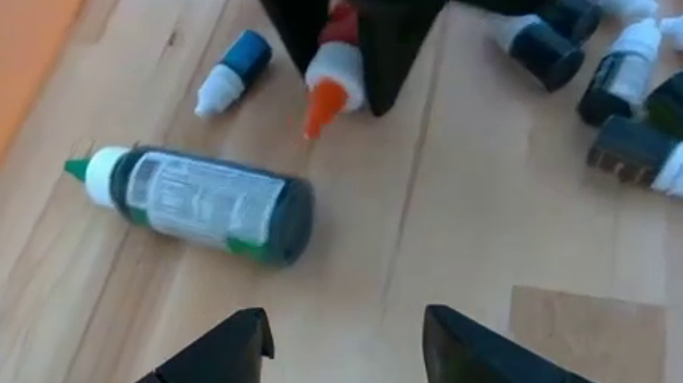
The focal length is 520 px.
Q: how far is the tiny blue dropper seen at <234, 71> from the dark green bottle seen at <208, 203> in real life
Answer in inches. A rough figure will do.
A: 3in
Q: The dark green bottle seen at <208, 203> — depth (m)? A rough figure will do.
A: 0.19m
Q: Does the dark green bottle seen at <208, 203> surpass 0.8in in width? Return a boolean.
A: True
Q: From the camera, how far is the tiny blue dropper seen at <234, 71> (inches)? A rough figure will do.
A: 10in
